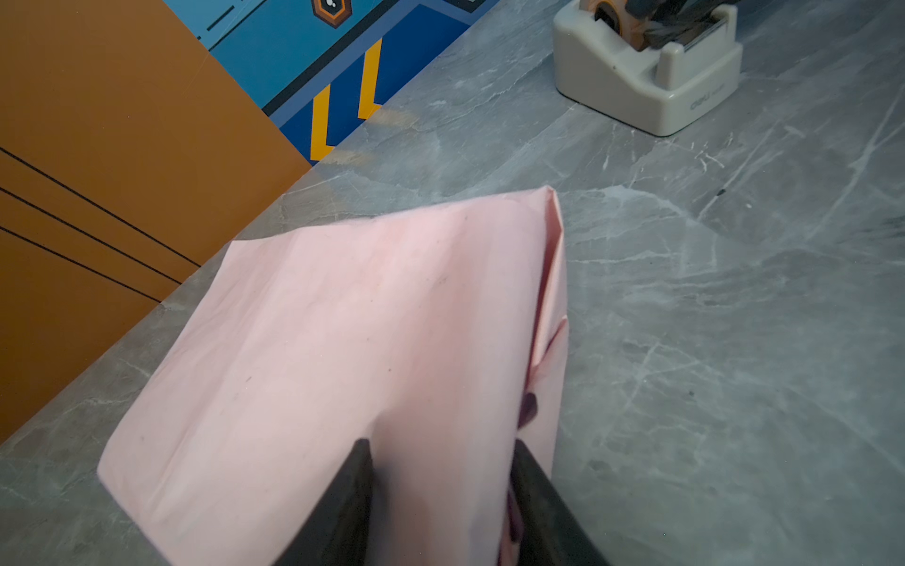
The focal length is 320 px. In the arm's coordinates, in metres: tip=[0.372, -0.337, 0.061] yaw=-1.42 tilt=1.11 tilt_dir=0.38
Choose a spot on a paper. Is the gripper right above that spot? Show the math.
Paper: pixel (388, 328)
Going straight down, the gripper lands at: (438, 461)
Offset right in the image ≈ -0.015 m
Offset up in the image ≈ 0.039 m
Image right, in the arm's axes = (cos(yaw), sin(yaw)) = (cos(-1.42), sin(-1.42)) = (0.150, -0.989)
Image up, in the arm's axes = (-sin(yaw), cos(yaw)) = (0.989, 0.150)
Move = offset right · image right + offset up · image up = -0.015 · (0.150, -0.989) + 0.039 · (0.989, 0.150) = (0.036, 0.021) m
New position = tip + move = (0.372, -0.337) + (0.036, 0.021) = (0.408, -0.316) m
Length of the move = √(0.036² + 0.021²) = 0.042 m
Lined up (within 0.02 m)? 0.042 ≥ 0.02, so no
